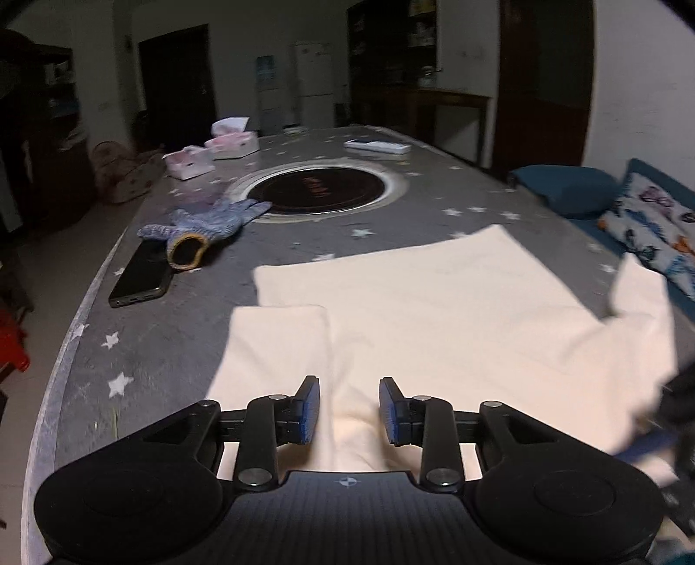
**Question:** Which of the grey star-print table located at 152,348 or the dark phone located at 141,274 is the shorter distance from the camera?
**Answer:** The grey star-print table, I think.

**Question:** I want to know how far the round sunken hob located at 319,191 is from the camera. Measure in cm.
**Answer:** It's 50.9 centimetres away.

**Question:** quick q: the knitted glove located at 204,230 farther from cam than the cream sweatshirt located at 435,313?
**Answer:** Yes

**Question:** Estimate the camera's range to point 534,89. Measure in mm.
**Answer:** The camera is 1791 millimetres from point 534,89.

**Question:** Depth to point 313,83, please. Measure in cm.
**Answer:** The depth is 364.6 centimetres.

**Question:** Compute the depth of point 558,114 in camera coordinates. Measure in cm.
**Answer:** 155.1 centimetres.

